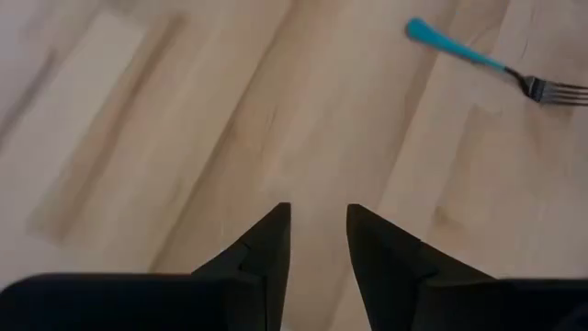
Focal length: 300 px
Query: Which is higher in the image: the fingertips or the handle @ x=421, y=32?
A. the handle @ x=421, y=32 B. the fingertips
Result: A
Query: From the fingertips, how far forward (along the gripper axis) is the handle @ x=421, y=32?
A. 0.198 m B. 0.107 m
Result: A
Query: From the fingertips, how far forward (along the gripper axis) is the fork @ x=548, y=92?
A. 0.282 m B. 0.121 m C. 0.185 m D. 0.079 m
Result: C
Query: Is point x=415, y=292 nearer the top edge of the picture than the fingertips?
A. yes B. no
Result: B
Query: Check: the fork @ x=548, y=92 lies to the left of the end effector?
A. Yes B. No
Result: B
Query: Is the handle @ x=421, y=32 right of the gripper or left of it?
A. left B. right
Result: B
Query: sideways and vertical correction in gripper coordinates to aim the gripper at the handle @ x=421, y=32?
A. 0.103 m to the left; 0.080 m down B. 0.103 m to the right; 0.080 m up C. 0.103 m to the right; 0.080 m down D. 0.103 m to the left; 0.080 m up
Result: B
